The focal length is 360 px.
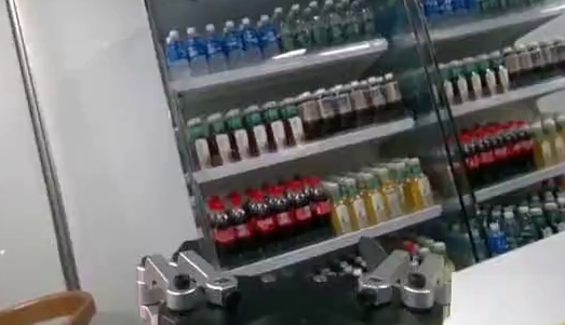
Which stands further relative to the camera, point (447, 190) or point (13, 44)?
point (13, 44)

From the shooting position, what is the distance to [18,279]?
5.169 ft

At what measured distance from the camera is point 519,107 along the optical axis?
1.996 meters

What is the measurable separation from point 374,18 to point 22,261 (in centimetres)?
190.8

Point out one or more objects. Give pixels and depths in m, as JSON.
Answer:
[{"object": "drink shelves", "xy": [353, 135], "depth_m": 1.363}]

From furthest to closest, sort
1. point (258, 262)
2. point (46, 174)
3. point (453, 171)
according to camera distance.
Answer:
point (46, 174) > point (453, 171) > point (258, 262)

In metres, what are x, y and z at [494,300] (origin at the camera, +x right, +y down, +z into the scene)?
(0.285, 0.186, 0.494)

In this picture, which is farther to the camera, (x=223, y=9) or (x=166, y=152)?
(x=166, y=152)

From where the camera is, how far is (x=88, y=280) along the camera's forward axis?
5.372 ft

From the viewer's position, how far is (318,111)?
1.388 meters

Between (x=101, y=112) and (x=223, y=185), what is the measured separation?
730mm

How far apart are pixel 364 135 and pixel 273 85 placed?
1.516 ft

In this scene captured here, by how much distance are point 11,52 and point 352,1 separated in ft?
5.298

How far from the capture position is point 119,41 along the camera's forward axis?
1.745 meters

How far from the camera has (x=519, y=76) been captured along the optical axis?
164.6 centimetres

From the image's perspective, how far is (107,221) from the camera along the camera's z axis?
5.487 ft

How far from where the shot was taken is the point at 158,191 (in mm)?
1724

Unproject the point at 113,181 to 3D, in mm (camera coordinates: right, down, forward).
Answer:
(-817, 94, 1690)
